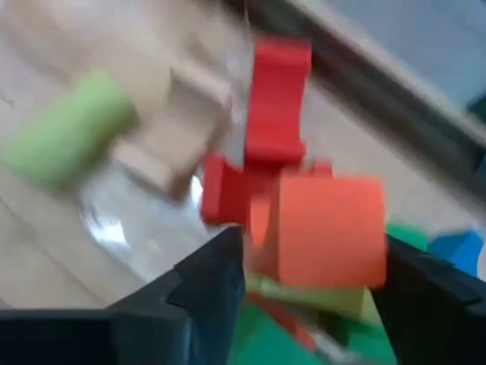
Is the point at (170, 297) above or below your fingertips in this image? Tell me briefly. The point at (170, 297) appears below the fingertips in the image.
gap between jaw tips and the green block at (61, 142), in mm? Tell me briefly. 122 millimetres, roughly.
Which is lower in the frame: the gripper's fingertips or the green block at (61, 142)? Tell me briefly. In the frame, the gripper's fingertips appear lower than the green block at (61, 142).
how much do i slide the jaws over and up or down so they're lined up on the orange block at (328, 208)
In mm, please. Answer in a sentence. Move 2 millimetres right and 23 millimetres up to align with the orange block at (328, 208).
